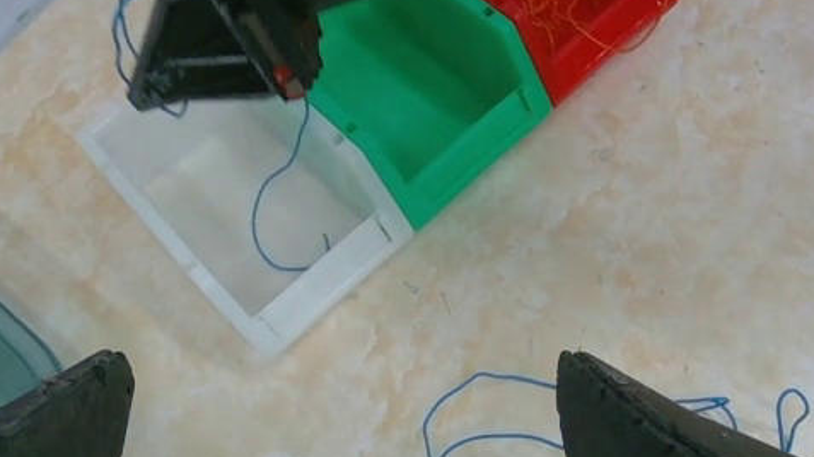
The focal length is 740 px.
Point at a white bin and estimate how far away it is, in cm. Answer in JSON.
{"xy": [190, 164], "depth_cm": 52.6}
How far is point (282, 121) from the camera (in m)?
0.484
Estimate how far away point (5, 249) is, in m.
0.528
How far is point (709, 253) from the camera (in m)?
0.452
